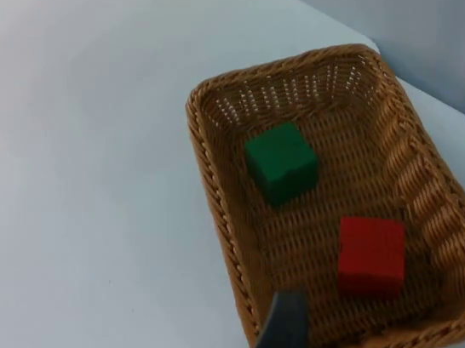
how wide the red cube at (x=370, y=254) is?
About 4.9 centimeters
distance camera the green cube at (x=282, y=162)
About 44.3 centimeters
